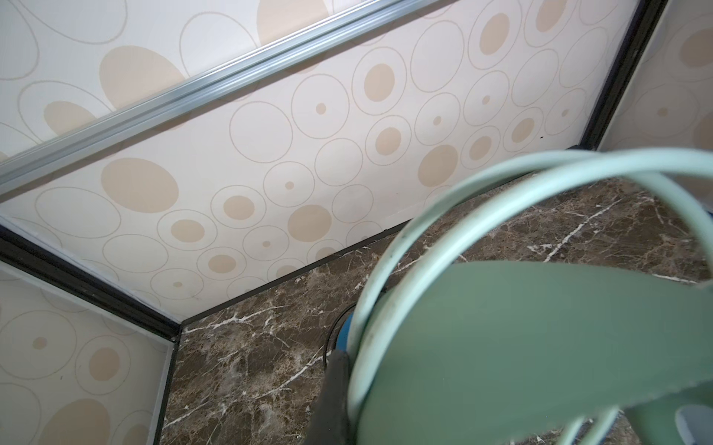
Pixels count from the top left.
(1) How far is the spot at (605, 114) from where the picture was taken? Tell me briefly.
Solution: Roughly 606 mm from the viewpoint.
(2) How far would I have to move to get from the spot at (364, 137) to the spot at (157, 313) in a straight line? Answer in a sentence.
Solution: I'd say 631 mm.
(3) What's the as-the-crow-flies distance from the spot at (605, 114) to the spot at (329, 336)? Answer in a sentence.
Solution: The distance is about 809 mm.
(4) Of the spot at (364, 137) and the spot at (277, 87), which is a longer way from the camera? Answer in a sentence.
Solution: The spot at (364, 137) is deeper.
(5) Report the depth value at the spot at (94, 73). Tell me briefly.
Solution: Close to 324 mm.
(6) distance from camera to the spot at (363, 266)? Tell me briefly.
Solution: 592 mm, roughly.
(7) Distance of the spot at (157, 313) from the lens? Answer in a sentence.
Solution: I'd say 608 mm.
(8) How much is the distance from the spot at (94, 73) to the spot at (277, 87)? Tell me briefly.
Solution: Approximately 230 mm.
